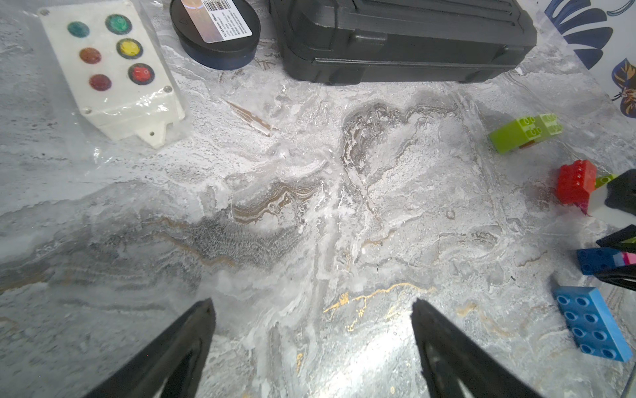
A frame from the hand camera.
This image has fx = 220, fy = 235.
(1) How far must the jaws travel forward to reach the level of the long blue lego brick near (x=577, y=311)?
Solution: 10.0 centimeters
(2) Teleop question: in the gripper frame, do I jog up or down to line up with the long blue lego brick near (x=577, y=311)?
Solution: Down
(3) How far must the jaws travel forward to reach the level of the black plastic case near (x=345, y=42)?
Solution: 17.6 centimeters
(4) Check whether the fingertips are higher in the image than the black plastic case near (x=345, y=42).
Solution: No
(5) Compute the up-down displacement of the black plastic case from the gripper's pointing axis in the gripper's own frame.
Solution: Up by 10.7 centimeters
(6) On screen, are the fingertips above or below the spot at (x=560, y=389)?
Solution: Above
